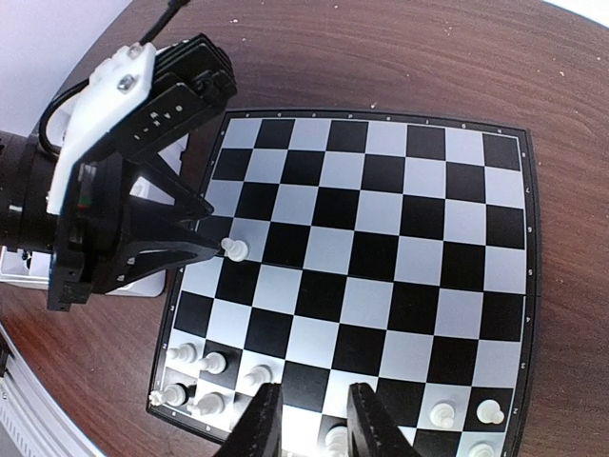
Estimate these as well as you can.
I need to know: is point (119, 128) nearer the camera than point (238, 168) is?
Yep
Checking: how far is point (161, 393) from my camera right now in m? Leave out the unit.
0.190
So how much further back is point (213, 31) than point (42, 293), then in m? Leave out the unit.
0.079
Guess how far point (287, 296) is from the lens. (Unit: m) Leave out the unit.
0.220
